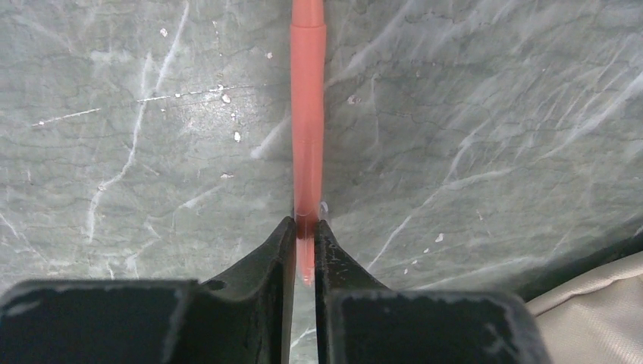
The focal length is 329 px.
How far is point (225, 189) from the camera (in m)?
0.144
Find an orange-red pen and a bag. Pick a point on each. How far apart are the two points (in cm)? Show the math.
Orange-red pen: pixel (309, 114), depth ≈ 11.5 cm
Bag: pixel (599, 304), depth ≈ 15.8 cm
Difference in the image plane ≈ 16.3 cm
Depth difference = 15.8 - 11.5 = 4.3 cm
Straight-line distance = √(difference in the image plane² + depth difference²) = √(16.3² + 4.3²) = 16.9 cm
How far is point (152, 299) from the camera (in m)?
0.033
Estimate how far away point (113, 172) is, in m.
0.137
